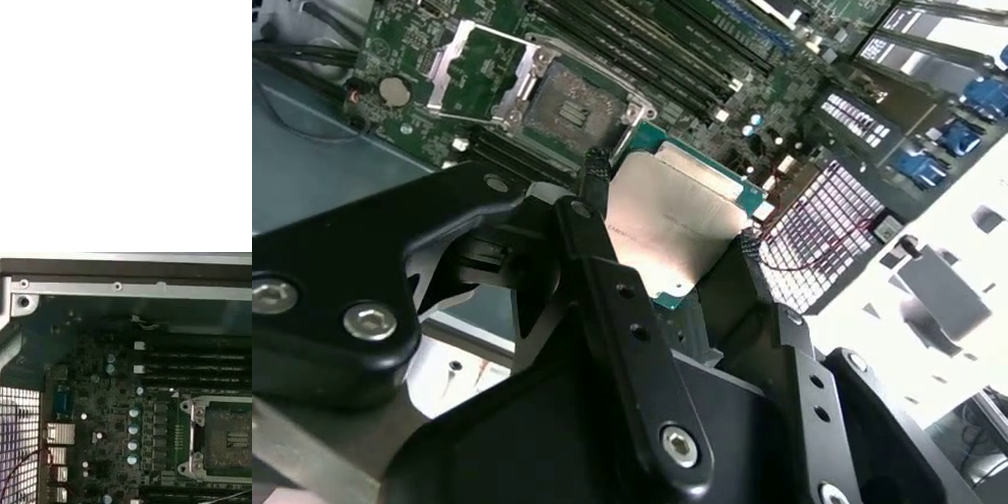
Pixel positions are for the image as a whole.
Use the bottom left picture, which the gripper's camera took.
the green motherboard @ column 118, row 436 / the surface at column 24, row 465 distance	3.4 inches
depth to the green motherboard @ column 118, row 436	14.2 inches
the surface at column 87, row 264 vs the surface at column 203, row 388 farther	the surface at column 203, row 388
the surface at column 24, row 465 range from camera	12.2 inches
